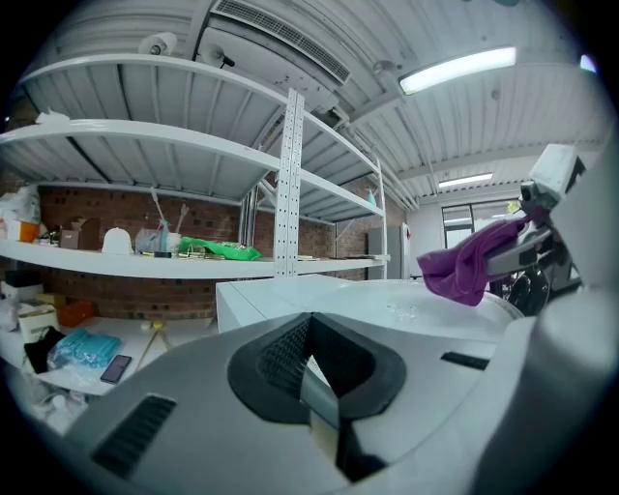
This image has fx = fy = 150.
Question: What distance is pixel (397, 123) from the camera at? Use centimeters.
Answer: About 154.4 cm

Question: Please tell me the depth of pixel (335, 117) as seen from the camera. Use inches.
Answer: About 53.2 in

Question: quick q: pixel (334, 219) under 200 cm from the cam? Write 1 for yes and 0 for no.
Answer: 1

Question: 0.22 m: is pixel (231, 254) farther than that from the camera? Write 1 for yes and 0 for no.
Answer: 1

